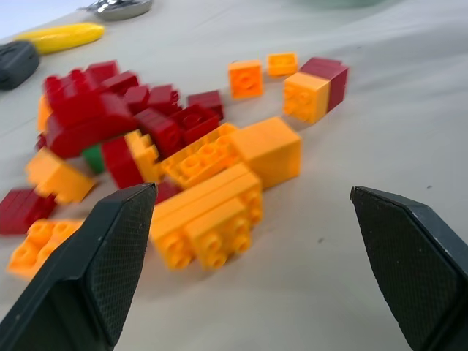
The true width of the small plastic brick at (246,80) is 3.1 cm.
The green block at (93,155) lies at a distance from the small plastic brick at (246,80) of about 15.0 cm.
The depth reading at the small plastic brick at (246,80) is 27.2 cm.
